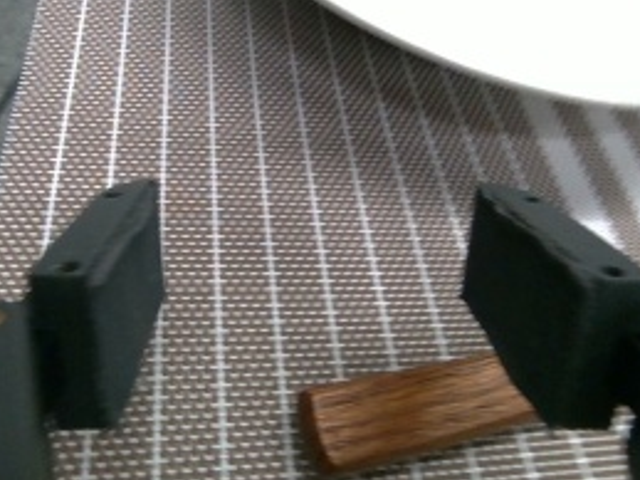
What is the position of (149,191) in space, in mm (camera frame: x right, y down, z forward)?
(-30, -9, 93)

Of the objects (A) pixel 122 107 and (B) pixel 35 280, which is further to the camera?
(A) pixel 122 107

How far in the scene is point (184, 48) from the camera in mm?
157

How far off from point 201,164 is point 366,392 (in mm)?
70

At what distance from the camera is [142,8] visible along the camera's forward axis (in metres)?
0.162

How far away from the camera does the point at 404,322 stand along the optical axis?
127mm

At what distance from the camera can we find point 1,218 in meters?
0.116

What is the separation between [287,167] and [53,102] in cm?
6.4

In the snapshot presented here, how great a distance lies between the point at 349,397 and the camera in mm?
106

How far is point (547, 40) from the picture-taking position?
190 millimetres

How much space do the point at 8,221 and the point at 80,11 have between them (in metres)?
0.076

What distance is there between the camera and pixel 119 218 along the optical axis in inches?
3.18

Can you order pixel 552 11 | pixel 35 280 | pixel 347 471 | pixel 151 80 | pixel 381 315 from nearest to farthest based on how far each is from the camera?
pixel 35 280 → pixel 347 471 → pixel 381 315 → pixel 151 80 → pixel 552 11

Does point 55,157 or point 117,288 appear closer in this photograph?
point 117,288

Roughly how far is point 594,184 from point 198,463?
0.451ft

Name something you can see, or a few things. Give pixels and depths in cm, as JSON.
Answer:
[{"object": "grey striped woven placemat", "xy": [290, 179], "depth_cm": 14.1}]

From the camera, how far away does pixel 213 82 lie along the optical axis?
0.153 m

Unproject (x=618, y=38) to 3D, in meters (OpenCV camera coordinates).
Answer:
(0.101, -0.069, 0.188)
